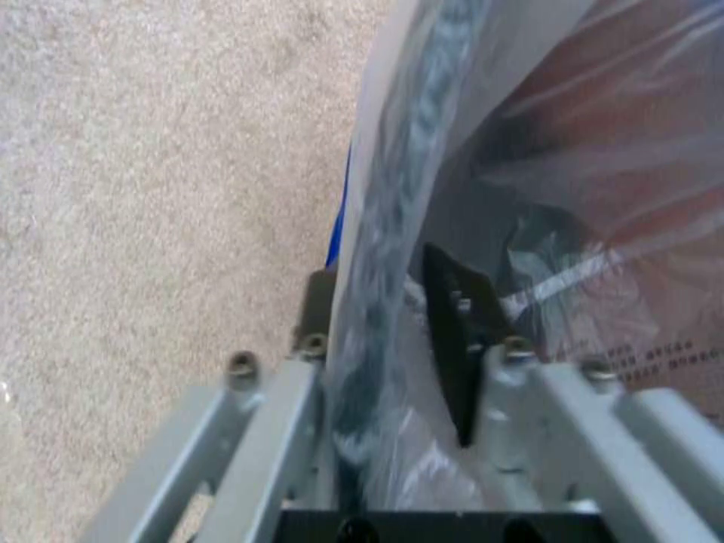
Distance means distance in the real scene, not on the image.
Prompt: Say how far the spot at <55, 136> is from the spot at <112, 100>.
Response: About 5.1 cm

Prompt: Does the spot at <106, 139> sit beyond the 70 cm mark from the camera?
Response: No

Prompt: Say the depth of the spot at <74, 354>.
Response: About 31.0 cm

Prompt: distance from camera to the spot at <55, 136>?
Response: About 29.1 cm

